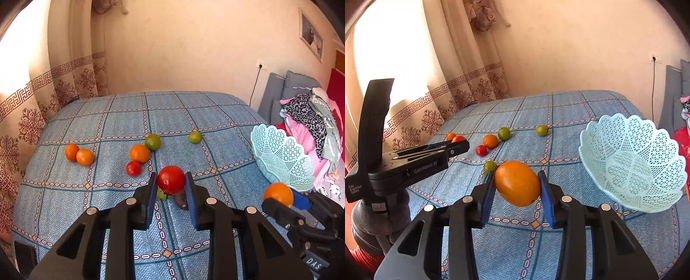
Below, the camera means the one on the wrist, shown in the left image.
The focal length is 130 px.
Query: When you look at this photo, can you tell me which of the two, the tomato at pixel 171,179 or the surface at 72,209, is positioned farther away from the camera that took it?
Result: The surface at 72,209.
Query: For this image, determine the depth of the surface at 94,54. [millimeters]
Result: Around 732mm.
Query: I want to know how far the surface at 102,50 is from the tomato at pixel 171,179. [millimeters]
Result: Around 1126mm.
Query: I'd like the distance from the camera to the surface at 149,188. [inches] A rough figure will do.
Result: Around 4in.
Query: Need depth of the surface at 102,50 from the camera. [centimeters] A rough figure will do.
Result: Around 76cm.
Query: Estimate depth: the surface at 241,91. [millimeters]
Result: Around 1242mm.
